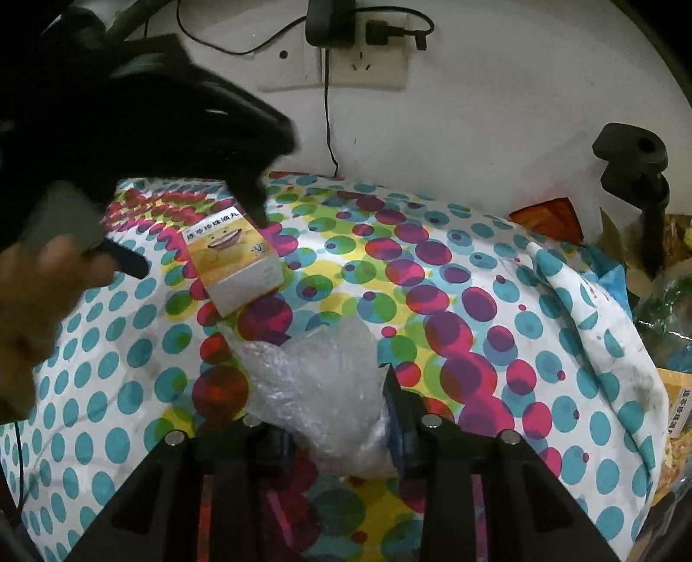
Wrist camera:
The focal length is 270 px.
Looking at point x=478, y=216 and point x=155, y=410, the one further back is point x=478, y=216.
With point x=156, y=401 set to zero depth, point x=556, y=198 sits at 7.5 centimetres.
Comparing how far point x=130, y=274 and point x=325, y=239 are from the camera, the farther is point x=325, y=239.
